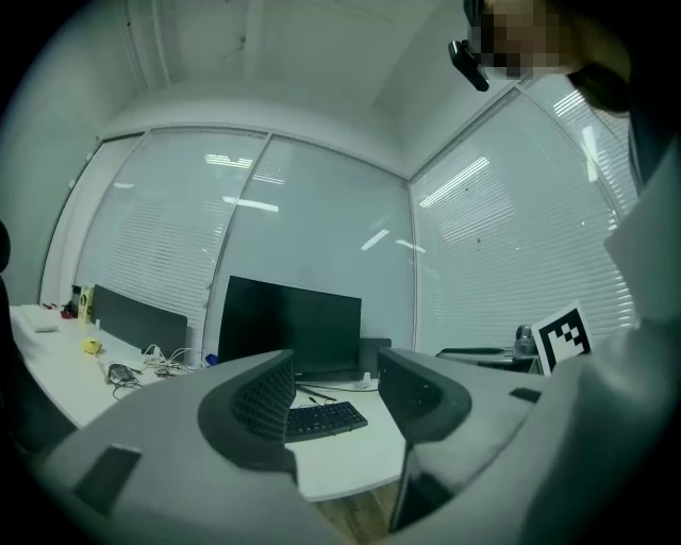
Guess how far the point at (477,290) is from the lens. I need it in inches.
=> 24.5in.
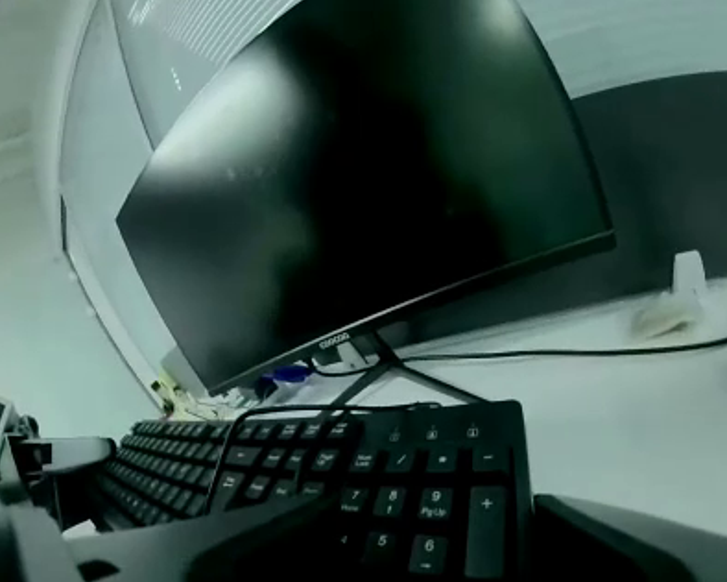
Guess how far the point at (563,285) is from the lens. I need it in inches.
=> 10.6in.
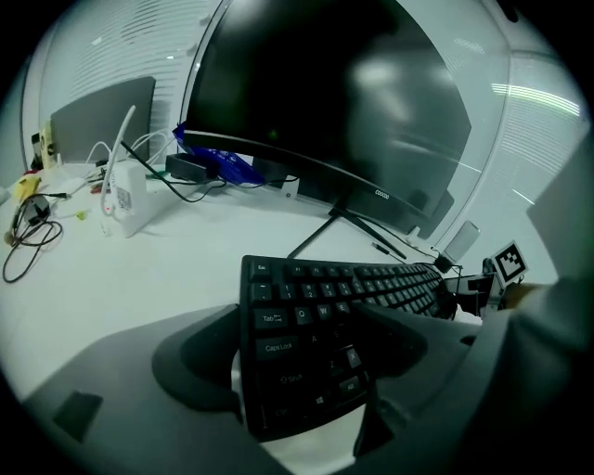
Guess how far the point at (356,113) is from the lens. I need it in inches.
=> 5.0in.
